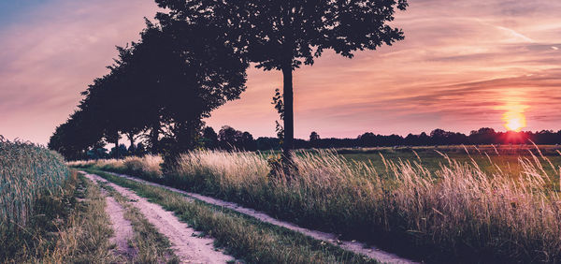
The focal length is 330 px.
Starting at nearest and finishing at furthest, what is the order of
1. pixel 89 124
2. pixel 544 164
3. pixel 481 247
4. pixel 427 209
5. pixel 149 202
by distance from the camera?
pixel 481 247, pixel 427 209, pixel 149 202, pixel 544 164, pixel 89 124

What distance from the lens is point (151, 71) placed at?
33.3 meters

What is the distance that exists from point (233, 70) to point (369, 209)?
8260mm

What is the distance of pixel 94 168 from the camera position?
44.4 m

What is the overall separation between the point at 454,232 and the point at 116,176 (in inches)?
985

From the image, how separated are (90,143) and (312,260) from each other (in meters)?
69.7

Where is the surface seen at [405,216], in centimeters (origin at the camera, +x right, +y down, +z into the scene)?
(260, 176, 689)

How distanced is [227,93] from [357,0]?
811 inches

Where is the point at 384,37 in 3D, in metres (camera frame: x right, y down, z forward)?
(4.00, -3.61, 12.71)

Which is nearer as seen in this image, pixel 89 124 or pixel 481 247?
pixel 481 247

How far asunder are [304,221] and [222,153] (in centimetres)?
1099

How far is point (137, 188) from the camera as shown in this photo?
16.0 meters

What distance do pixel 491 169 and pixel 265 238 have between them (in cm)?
2568

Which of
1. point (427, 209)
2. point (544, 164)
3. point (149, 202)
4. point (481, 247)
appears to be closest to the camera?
point (481, 247)

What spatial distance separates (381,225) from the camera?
7.07 meters

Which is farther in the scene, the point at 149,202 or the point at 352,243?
the point at 149,202

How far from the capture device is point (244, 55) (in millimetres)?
13062

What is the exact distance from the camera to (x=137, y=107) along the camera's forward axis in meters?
36.5

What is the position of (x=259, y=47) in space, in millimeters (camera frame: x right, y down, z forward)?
(-810, -3257, 12742)

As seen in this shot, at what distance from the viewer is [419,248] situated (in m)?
6.17

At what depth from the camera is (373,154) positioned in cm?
5384

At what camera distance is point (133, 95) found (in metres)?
36.2

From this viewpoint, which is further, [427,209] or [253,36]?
[253,36]
